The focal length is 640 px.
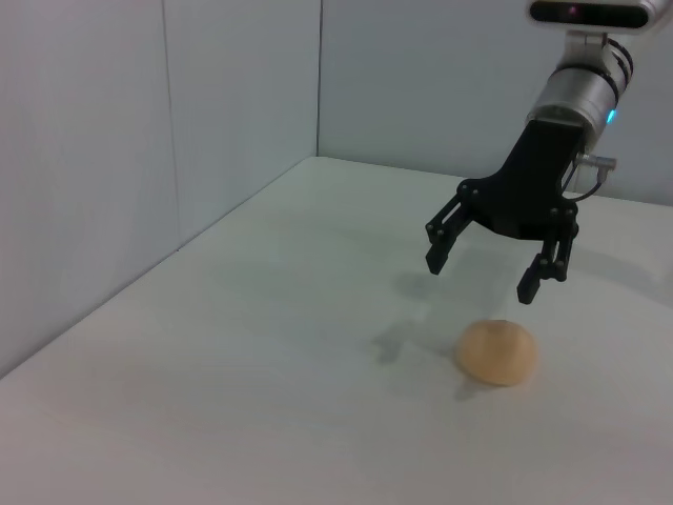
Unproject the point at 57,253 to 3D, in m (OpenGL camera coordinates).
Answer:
(-0.218, 0.002, -0.518)

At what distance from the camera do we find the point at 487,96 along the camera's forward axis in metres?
0.891

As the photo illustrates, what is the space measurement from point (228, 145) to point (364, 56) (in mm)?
289

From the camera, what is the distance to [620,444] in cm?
45.4

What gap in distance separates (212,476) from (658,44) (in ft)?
2.427

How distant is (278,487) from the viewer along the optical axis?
0.403 metres

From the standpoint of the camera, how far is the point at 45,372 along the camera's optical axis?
0.492 m

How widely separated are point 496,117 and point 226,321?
528 mm

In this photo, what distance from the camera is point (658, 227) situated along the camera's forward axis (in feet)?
2.656

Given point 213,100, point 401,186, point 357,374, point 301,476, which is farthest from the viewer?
point 401,186

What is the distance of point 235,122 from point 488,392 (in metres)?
0.428

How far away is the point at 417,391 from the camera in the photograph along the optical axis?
1.620ft

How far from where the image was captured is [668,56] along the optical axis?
804 mm

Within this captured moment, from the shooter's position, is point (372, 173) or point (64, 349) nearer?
point (64, 349)

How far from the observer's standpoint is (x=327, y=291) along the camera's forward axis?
62.3 centimetres

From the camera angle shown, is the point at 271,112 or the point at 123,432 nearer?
the point at 123,432

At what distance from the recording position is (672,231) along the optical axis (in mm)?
801

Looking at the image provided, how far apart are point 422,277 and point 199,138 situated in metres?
0.276

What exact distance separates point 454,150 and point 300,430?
59.6 centimetres

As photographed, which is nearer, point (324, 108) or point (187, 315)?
point (187, 315)

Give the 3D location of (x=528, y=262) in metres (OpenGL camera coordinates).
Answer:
(0.218, -0.008, -0.705)

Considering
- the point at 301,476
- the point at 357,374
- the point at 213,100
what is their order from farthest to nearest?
the point at 213,100 > the point at 357,374 > the point at 301,476

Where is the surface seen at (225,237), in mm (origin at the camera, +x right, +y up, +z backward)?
(-117, 20, -722)
